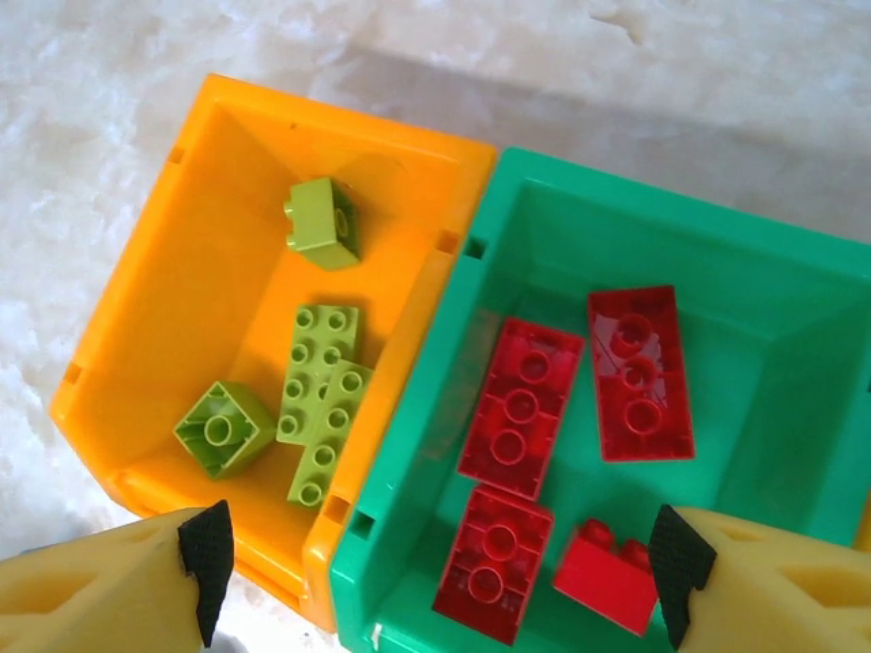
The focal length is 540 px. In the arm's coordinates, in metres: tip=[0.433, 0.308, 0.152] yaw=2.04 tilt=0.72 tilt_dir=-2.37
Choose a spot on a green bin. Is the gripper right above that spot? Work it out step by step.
Green bin: at (573, 231)
Where the gripper would land: (513, 493)
Offset right in the picture ≈ 0.027 m
Offset up in the picture ≈ 0.088 m
Picture right, in the arm's axes = (cos(yaw), sin(yaw)) = (cos(2.04), sin(2.04)) = (-0.452, 0.892)
Picture up, in the arm's axes = (-sin(yaw), cos(yaw)) = (-0.892, -0.452)
Move = offset right * picture right + offset up * picture up = 0.027 * (-0.452, 0.892) + 0.088 * (-0.892, -0.452) = (-0.091, -0.016) m
Target = tip + move = (0.433, 0.308) + (-0.091, -0.016) = (0.342, 0.292) m
Distance to move = sqrt((-0.091)^2 + (-0.016)^2) = 0.092 m
Lined up (within 0.02 m)? 0.092 >= 0.02, so no
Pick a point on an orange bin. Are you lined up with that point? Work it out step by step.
Orange bin: at (149, 312)
Where the gripper would land: (513, 493)
Offset right in the picture ≈ -0.133 m
Offset up in the picture ≈ 0.069 m
Picture right, in the arm's axes = (cos(yaw), sin(yaw)) = (cos(2.04), sin(2.04)) = (-0.452, 0.892)
Picture up, in the arm's axes = (-sin(yaw), cos(yaw)) = (-0.892, -0.452)
Move = offset right * picture right + offset up * picture up = -0.133 * (-0.452, 0.892) + 0.069 * (-0.892, -0.452) = (-0.001, -0.150) m
Target = tip + move = (0.433, 0.308) + (-0.001, -0.150) = (0.432, 0.158) m
Distance to move = sqrt((-0.001)^2 + (-0.150)^2) = 0.150 m
Lined up (within 0.02 m)? 0.150 >= 0.02, so no
